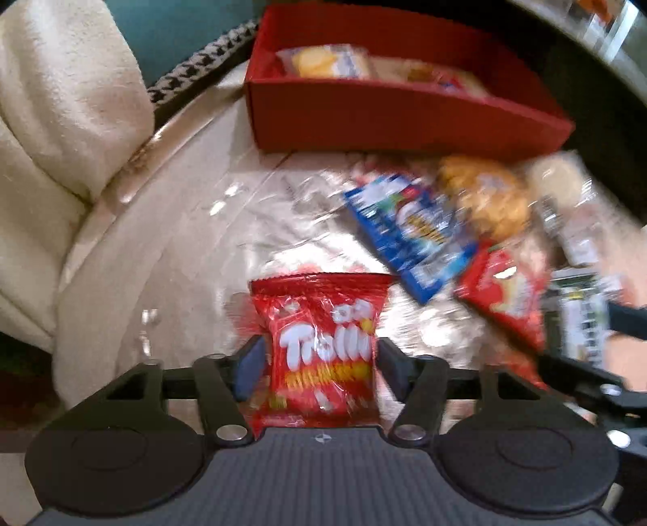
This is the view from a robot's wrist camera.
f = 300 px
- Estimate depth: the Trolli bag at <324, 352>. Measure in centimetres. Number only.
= 13.6
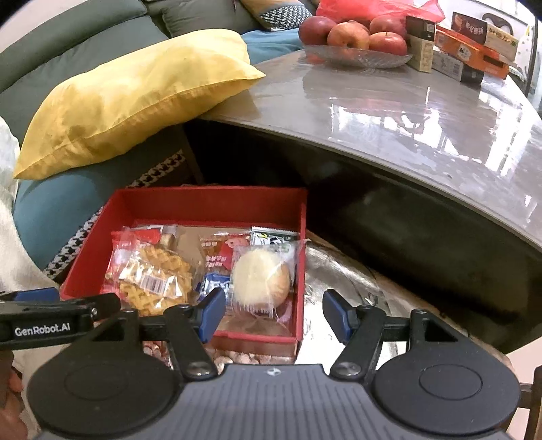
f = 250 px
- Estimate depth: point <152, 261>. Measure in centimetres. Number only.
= 26.1
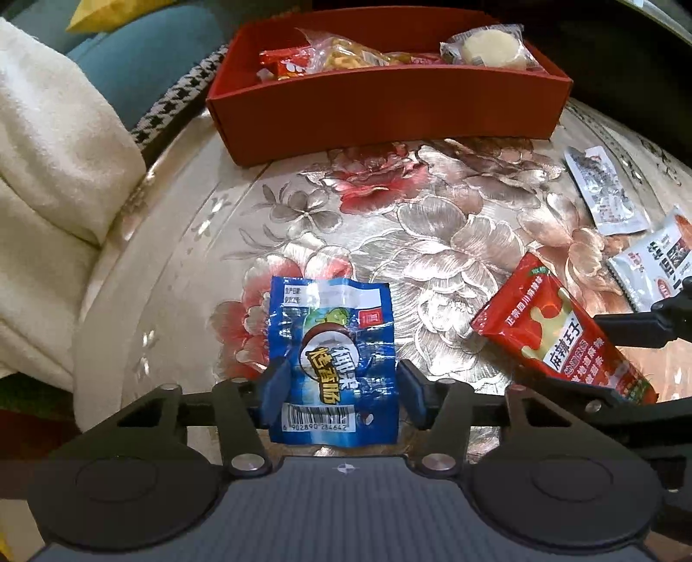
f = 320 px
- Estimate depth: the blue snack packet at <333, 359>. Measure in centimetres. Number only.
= 14.6
